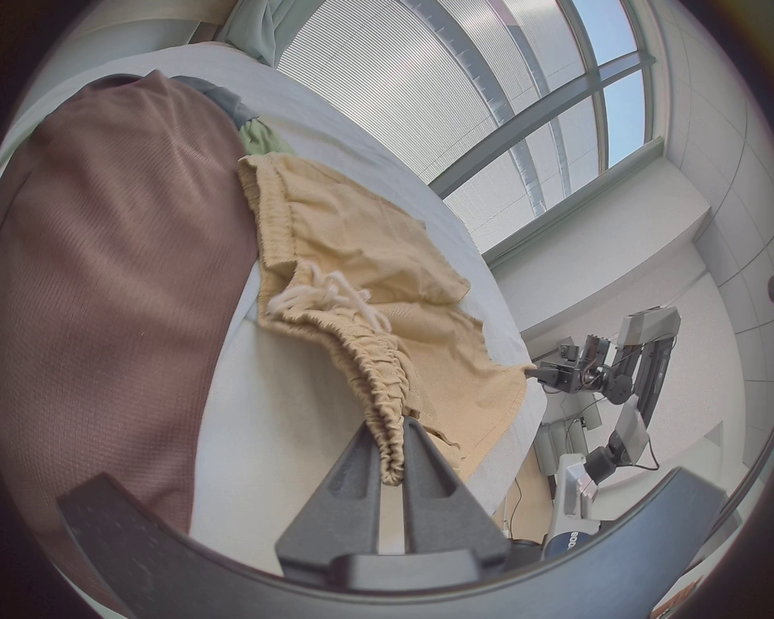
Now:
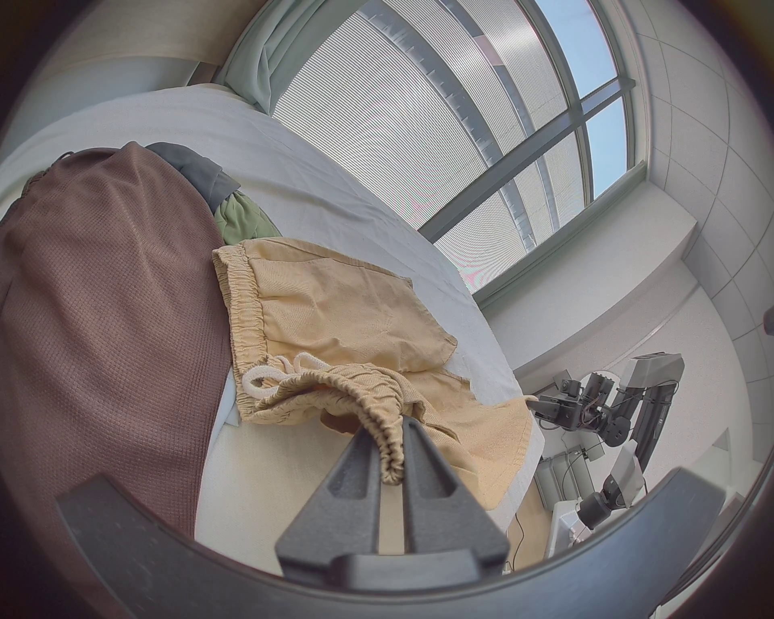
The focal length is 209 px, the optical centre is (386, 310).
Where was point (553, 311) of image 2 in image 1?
[559, 277]
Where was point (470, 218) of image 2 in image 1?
[480, 176]
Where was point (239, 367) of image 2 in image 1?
[266, 261]
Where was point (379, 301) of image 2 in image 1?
[395, 235]
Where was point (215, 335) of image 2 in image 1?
[241, 228]
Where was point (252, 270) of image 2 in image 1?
[280, 176]
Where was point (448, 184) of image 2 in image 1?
[458, 140]
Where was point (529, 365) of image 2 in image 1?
[533, 329]
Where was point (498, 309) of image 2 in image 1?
[504, 272]
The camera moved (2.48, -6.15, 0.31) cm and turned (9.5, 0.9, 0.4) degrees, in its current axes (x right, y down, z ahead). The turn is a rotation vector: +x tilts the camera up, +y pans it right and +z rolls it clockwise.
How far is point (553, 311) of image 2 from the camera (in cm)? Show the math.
In image 1: (559, 277)
Lens distortion: too large to triangulate
Depth by eye ≈ 166.6 cm
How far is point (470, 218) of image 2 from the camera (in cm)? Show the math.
In image 1: (480, 176)
Lens distortion: too large to triangulate
Depth by eye ≈ 143.1 cm
